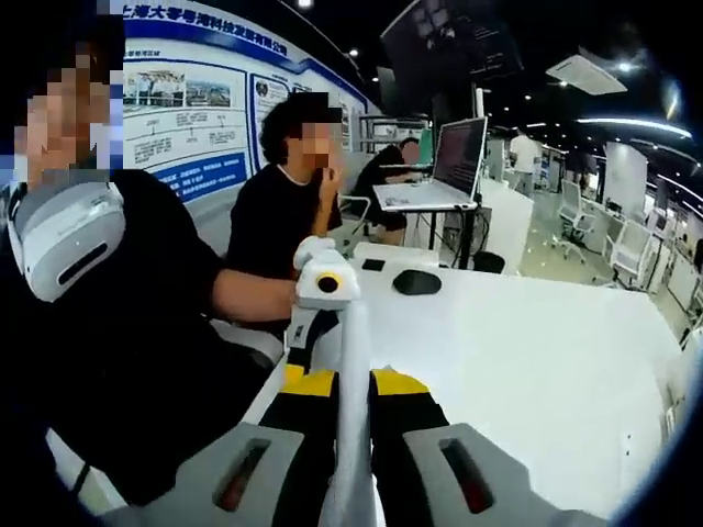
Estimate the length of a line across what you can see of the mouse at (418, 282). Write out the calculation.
Physical span ≈ 10.2 cm
Endpoints: (393, 282), (441, 282)
Apparent span = 441 − 393 = 48 px
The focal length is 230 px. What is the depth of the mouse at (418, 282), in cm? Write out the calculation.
Depth = focal length × physical span ÷ apparent span = 230 × 10.2 ÷ 48 = 48.9 cm
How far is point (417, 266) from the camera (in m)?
0.55
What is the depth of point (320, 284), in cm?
25.0
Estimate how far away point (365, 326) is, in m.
0.12
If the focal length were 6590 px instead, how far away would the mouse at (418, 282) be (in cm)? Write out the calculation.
Depth = focal length × physical span ÷ apparent span = 6590 × 10.2 ÷ 48 = 1400.4 cm
